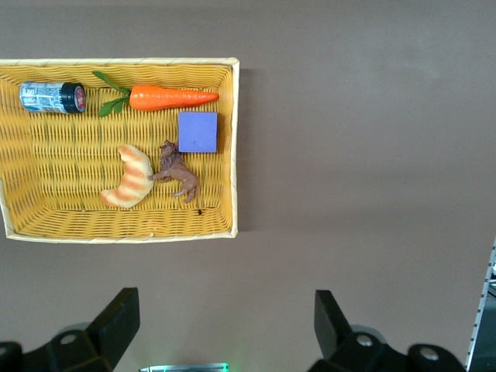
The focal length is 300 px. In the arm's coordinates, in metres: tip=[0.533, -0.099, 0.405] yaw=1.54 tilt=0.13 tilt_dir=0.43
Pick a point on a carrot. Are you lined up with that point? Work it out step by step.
Carrot: pixel (143, 97)
Where the gripper would land: (229, 176)
Error right in the image ≈ -0.134 m
Error up in the image ≈ 0.130 m
Image right, in the arm's axes = (cos(yaw), sin(yaw)) = (cos(1.54), sin(1.54)) = (0.031, 1.000)
Image up, in the arm's axes = (-sin(yaw), cos(yaw)) = (-1.000, 0.031)
Move = error right × image right + error up × image up = -0.134 × (0.031, 1.000) + 0.130 × (-1.000, 0.031) = (-0.134, -0.130) m
Target = tip + move = (0.533, -0.099) + (-0.134, -0.130) = (0.399, -0.229) m
Length of the move = √((-0.134)² + (-0.130)²) = 0.187 m
Lined up (within 0.02 m)? 0.187 ≥ 0.02, so no
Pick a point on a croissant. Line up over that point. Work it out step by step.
Croissant: pixel (135, 186)
Where the gripper would land: (229, 176)
Error right in the image ≈ -0.162 m
Error up in the image ≈ -0.017 m
Image right, in the arm's axes = (cos(yaw), sin(yaw)) = (cos(1.54), sin(1.54)) = (0.031, 1.000)
Image up, in the arm's axes = (-sin(yaw), cos(yaw)) = (-1.000, 0.031)
Move = error right × image right + error up × image up = -0.162 × (0.031, 1.000) + (-0.017) × (-1.000, 0.031) = (0.012, -0.163) m
Target = tip + move = (0.533, -0.099) + (0.012, -0.163) = (0.545, -0.262) m
Length of the move = √(0.012² + (-0.163)²) = 0.163 m
Already lined up (within 0.02 m)? 0.163 ≥ 0.02, so no
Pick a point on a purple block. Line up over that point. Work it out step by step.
Purple block: pixel (197, 125)
Where the gripper would land: (229, 176)
Error right in the image ≈ -0.049 m
Error up in the image ≈ 0.084 m
Image right, in the arm's axes = (cos(yaw), sin(yaw)) = (cos(1.54), sin(1.54)) = (0.031, 1.000)
Image up, in the arm's axes = (-sin(yaw), cos(yaw)) = (-1.000, 0.031)
Move = error right × image right + error up × image up = -0.049 × (0.031, 1.000) + 0.084 × (-1.000, 0.031) = (-0.086, -0.046) m
Target = tip + move = (0.533, -0.099) + (-0.086, -0.046) = (0.447, -0.145) m
Length of the move = √((-0.086)² + (-0.046)²) = 0.098 m
Already lined up (within 0.02 m)? 0.098 ≥ 0.02, so no
